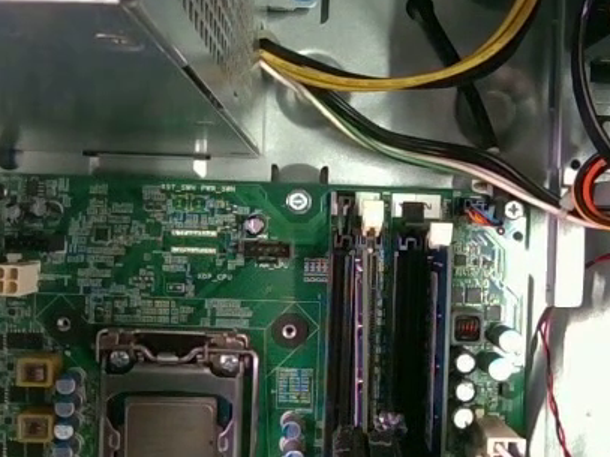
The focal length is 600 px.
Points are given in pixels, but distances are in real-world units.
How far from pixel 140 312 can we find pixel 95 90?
4.43 inches

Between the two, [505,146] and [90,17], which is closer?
[90,17]

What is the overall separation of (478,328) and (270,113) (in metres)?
0.102

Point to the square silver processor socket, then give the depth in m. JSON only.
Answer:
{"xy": [170, 444], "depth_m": 0.195}

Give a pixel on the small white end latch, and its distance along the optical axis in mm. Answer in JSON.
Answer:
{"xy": [369, 213], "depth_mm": 191}

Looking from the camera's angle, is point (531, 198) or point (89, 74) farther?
point (531, 198)

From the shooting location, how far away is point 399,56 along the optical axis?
20.9 cm

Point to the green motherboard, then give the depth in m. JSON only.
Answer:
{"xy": [153, 241], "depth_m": 0.200}

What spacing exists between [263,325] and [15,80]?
12.2cm

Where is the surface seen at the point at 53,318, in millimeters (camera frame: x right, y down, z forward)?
(-84, 30, 201)

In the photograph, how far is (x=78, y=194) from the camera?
200mm

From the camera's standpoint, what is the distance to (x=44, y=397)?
0.659ft

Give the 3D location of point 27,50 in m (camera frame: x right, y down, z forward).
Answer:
(-0.035, -0.023, 0.077)

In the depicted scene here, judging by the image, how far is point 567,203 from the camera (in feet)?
0.606

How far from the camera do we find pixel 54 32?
0.068m

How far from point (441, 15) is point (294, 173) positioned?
0.077 m

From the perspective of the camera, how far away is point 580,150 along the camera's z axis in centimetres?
20.3

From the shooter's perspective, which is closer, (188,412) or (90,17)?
(90,17)

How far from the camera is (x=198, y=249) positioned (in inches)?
7.88

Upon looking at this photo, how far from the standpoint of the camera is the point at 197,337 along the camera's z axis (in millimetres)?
199
